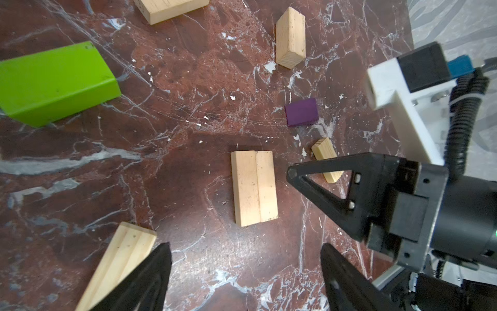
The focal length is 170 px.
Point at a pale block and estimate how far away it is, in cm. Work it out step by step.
Location: (290, 25)
Edge pixels: (276, 37), (305, 37)
Apparent span = 305 - 276 = 29 px
True span ≈ 3.9 cm
Depth = focal length × true span / apparent span = 170 × 3.9 / 29 = 22.9 cm
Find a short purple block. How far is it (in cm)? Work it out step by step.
Location: (301, 110)
Edge pixels: (286, 115), (317, 110)
Apparent span = √((317 - 286)² + (115 - 110)²) = 31 px
True span ≈ 4.1 cm
Depth = focal length × true span / apparent span = 170 × 4.1 / 31 = 22.5 cm
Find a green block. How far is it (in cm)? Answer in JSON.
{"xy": [56, 82], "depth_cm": 11.4}
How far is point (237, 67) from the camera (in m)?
0.217
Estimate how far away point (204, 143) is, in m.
0.188
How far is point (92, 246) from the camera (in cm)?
13.6
